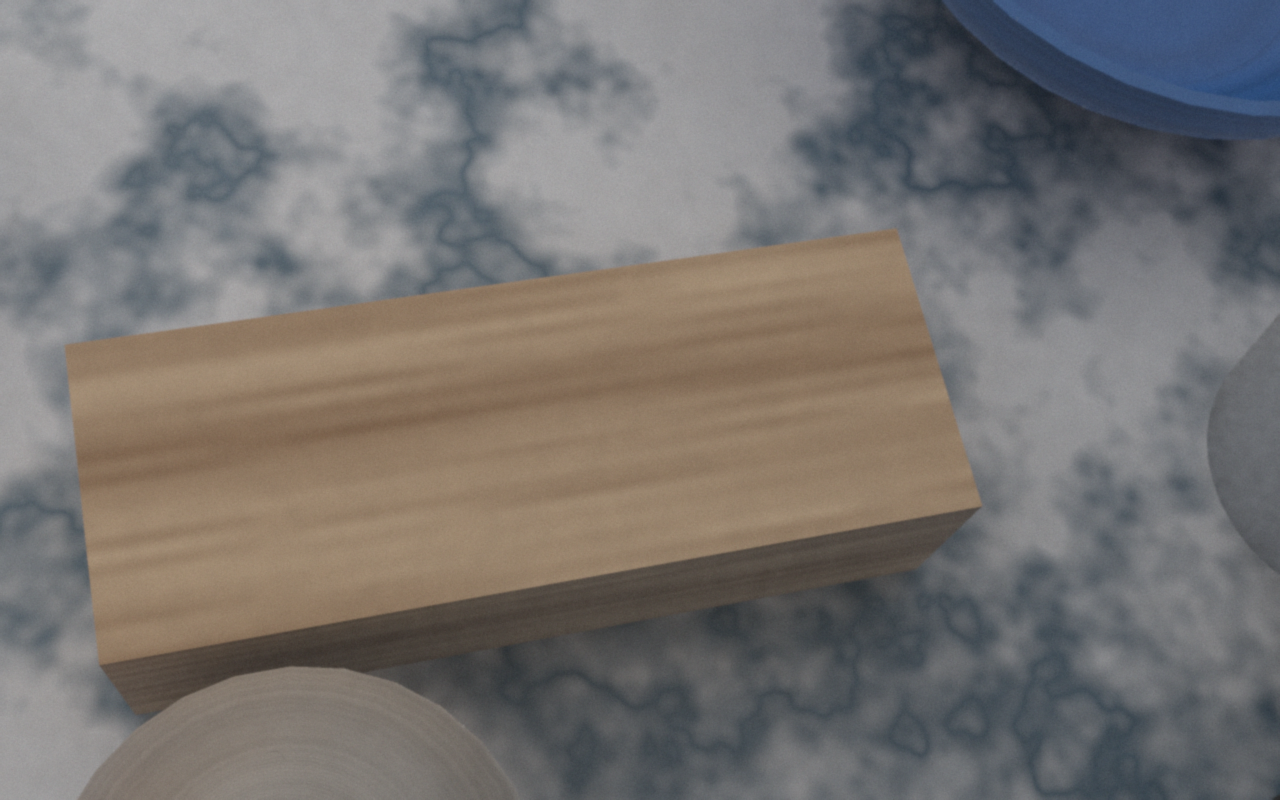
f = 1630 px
Prompt: Work out how far the spot at (506, 536) is from the camera's viewpoint.
A. 242 mm B. 143 mm
Response: A.

Prompt: In this picture, how far from the camera is the block at (508, 462)?
A. 246 mm B. 2369 mm C. 524 mm D. 1114 mm
Response: A.

Prompt: Range to the spot at (856, 498)?
A. 2096 mm B. 511 mm C. 1034 mm D. 252 mm
Response: D.

Prompt: Give me the range from the camera to the spot at (862, 732).
A. 274 mm B. 453 mm C. 746 mm D. 166 mm
Response: A.

Prompt: Check whether the distance from the camera to the spot at (1137, 714) is below 120 mm.
A. Yes B. No
Response: B.

Prompt: Of the spot at (758, 706) and the spot at (225, 711), which lies nearer to the camera?
A. the spot at (225, 711) B. the spot at (758, 706)
Response: A.

Prompt: What distance separates the spot at (725, 279) from the camera?
A. 263 mm B. 415 mm C. 656 mm D. 167 mm
Response: A.

